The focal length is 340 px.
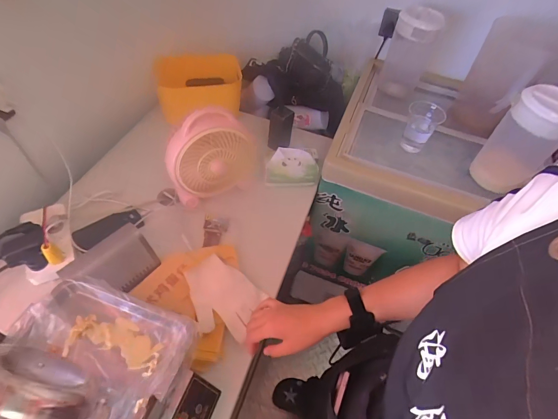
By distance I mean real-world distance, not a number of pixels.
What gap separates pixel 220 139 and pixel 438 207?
0.550 metres

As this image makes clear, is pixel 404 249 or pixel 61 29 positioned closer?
pixel 61 29

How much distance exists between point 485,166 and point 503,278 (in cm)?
66.8

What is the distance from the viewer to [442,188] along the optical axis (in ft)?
2.733

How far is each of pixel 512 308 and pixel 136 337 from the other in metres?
0.535

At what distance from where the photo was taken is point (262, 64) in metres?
1.125

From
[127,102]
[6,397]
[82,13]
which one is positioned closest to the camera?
[6,397]

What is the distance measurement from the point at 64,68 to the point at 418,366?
98.9cm

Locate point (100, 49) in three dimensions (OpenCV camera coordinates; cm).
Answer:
(-43.1, -38.8, 81.5)

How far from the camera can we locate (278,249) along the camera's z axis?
1008mm

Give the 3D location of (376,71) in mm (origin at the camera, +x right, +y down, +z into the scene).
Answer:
(322, -455, 1112)

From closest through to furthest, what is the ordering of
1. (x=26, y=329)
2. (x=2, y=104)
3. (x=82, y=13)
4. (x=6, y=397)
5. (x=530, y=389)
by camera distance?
(x=530, y=389), (x=6, y=397), (x=26, y=329), (x=2, y=104), (x=82, y=13)

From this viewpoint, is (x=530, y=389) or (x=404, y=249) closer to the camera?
(x=530, y=389)

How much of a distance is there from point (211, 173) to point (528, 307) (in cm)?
67.8

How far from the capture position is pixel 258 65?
1112mm

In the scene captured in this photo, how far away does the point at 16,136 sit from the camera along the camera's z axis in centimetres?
73.9

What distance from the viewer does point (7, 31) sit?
775 mm

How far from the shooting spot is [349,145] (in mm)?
895

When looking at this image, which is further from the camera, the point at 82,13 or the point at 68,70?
the point at 68,70

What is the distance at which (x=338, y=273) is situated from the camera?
4.001 feet

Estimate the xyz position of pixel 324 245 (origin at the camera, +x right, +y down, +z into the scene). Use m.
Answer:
(0.153, 0.120, 1.125)

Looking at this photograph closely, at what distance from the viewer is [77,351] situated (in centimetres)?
53.1

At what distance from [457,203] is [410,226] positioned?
13.7 centimetres
